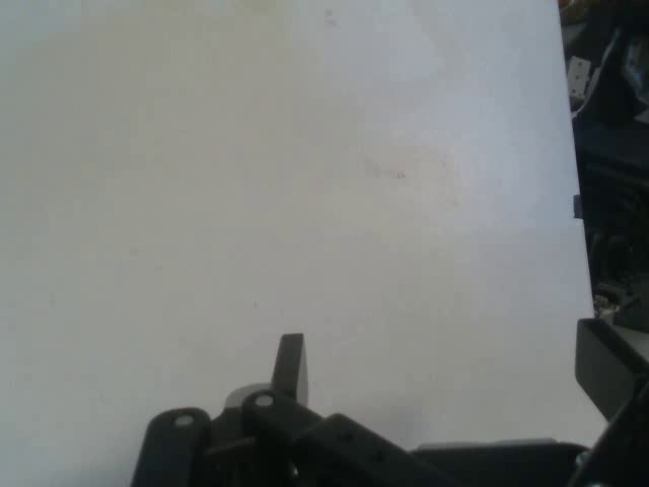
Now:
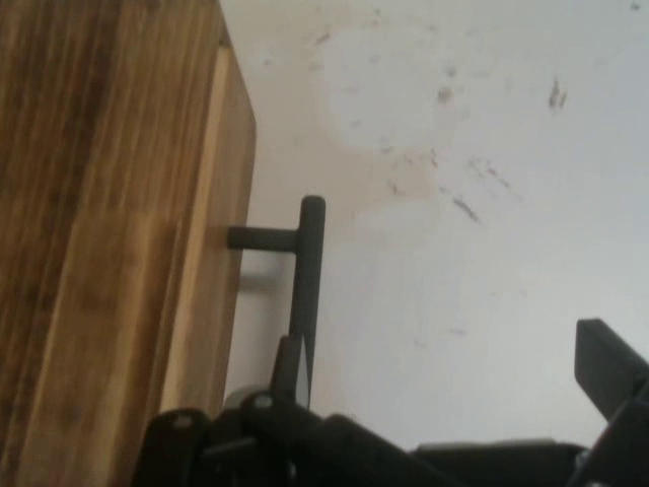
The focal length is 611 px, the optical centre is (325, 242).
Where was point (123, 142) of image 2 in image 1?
out of view
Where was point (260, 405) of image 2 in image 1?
on the gripper
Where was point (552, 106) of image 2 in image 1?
out of view
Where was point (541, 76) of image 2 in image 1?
out of view
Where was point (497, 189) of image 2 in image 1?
out of view
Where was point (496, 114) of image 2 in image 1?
out of view
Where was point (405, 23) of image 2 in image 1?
out of view
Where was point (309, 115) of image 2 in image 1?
out of view
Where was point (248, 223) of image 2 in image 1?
out of view
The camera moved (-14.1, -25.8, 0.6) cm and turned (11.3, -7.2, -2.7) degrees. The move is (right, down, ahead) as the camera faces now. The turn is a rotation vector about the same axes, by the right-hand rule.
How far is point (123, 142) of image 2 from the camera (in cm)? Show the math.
In image 1: out of view, so can't triangulate
Depth by eye ≈ 29.4 cm
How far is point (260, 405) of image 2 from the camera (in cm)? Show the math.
In image 1: it moves with the camera, so can't triangulate
Depth by eye ≈ 12.4 cm
